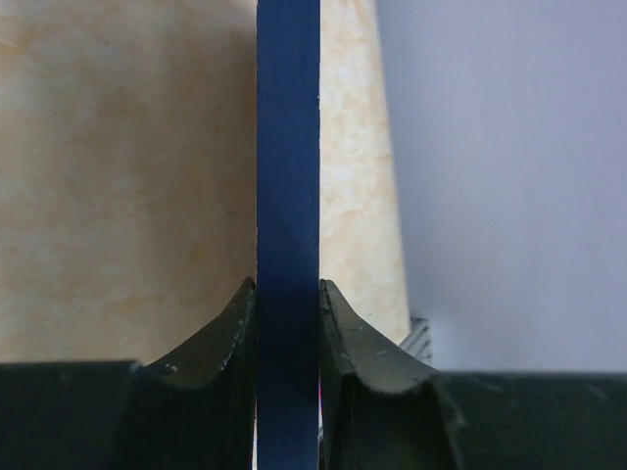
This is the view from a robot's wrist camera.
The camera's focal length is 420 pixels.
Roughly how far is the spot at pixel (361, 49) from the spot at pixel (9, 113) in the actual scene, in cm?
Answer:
around 49.8 cm
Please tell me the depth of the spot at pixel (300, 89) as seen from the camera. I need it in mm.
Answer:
around 128 mm
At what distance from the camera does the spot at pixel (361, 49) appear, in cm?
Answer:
around 63.2 cm
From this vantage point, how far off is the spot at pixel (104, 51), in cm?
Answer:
around 31.5 cm
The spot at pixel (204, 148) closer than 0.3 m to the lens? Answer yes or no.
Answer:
no
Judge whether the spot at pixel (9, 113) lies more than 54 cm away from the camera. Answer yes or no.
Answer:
no
